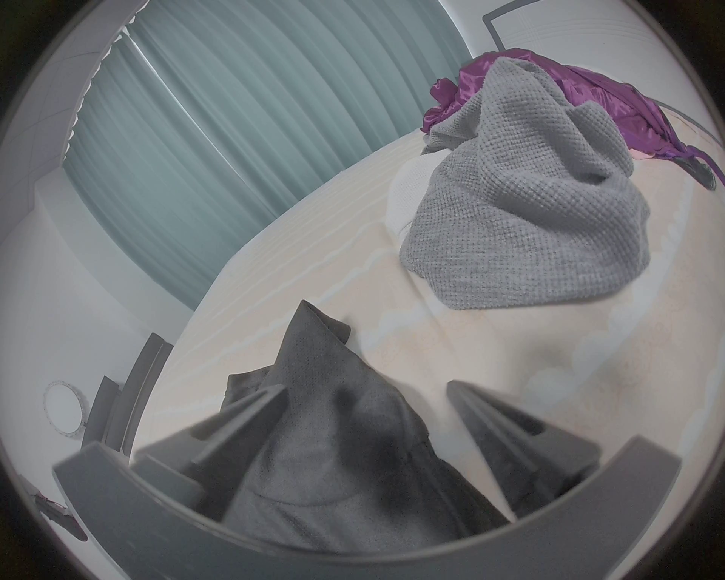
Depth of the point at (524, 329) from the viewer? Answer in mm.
80
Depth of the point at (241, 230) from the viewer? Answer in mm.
1319
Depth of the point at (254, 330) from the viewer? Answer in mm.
239
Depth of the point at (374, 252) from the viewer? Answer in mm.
196
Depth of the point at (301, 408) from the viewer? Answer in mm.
101
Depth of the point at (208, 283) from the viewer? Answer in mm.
1648
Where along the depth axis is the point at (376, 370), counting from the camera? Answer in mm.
113
